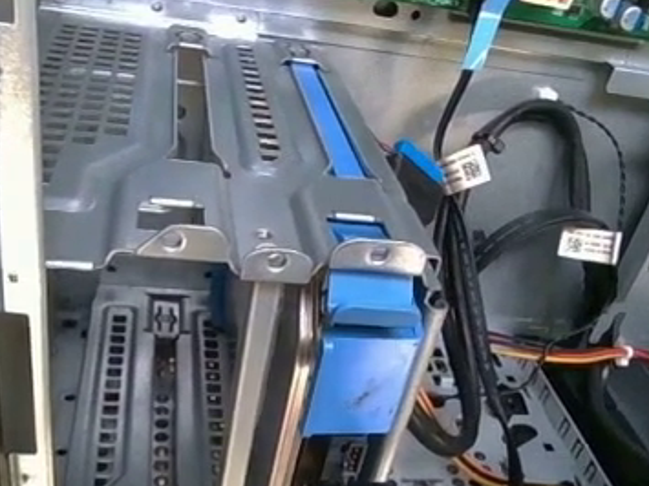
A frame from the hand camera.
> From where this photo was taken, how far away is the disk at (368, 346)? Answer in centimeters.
Roughly 14.0 centimeters
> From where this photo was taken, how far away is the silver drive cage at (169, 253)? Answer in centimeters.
Roughly 12.4 centimeters
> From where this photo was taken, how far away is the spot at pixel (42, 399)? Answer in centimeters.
Roughly 12.2 centimeters
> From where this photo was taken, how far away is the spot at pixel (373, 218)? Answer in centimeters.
Roughly 14.8 centimeters
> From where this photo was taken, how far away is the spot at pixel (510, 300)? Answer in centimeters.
Roughly 34.7 centimeters
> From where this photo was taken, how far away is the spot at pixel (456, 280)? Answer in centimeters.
Roughly 26.8 centimeters
